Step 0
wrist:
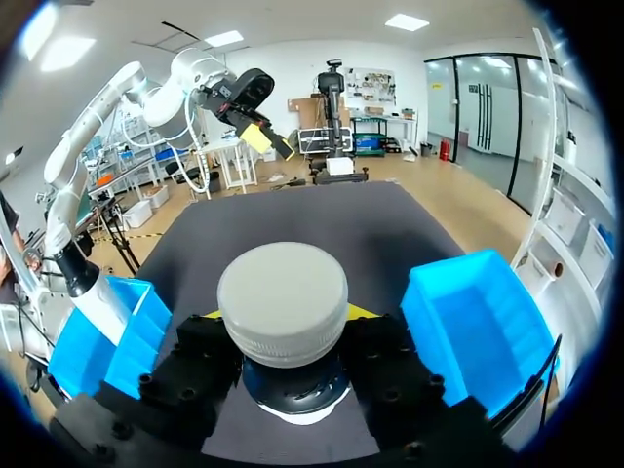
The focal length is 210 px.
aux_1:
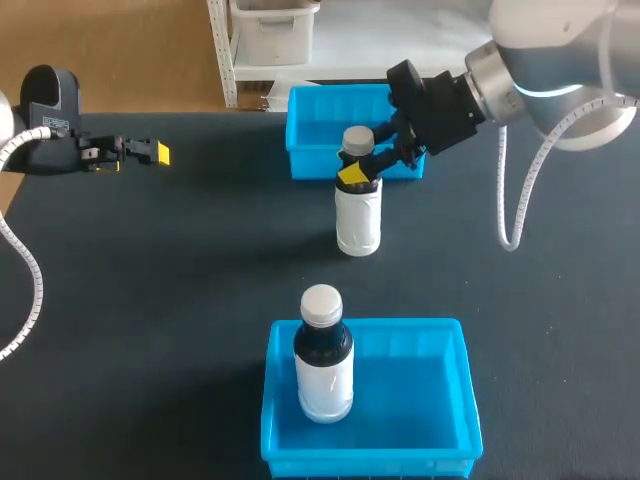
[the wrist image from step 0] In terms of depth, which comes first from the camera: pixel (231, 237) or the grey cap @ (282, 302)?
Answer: the grey cap @ (282, 302)
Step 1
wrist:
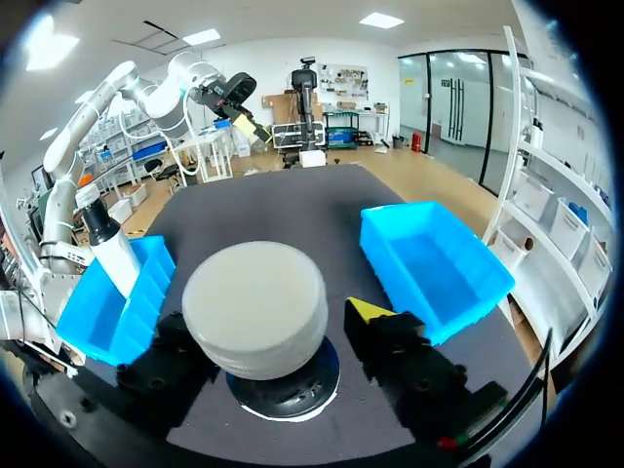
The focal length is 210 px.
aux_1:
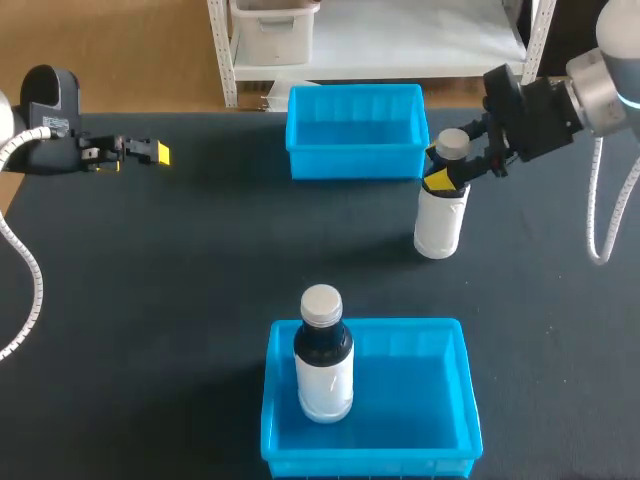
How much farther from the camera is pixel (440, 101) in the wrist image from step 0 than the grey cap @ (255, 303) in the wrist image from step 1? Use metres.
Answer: 3.05 metres
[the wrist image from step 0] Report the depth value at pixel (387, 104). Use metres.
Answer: about 3.63 metres
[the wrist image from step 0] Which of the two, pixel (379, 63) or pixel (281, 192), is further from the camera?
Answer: pixel (379, 63)
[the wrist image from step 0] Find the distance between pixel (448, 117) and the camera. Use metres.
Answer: about 3.04 metres
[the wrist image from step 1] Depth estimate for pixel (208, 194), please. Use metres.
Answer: about 0.58 metres
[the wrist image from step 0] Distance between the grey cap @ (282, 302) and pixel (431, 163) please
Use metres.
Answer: about 4.06 metres
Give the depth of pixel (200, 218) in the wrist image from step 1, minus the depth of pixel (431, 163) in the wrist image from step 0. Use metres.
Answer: -2.63 metres
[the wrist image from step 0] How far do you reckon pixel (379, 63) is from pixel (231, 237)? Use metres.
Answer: about 4.80 metres
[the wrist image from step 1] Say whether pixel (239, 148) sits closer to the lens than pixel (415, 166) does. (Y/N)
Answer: N
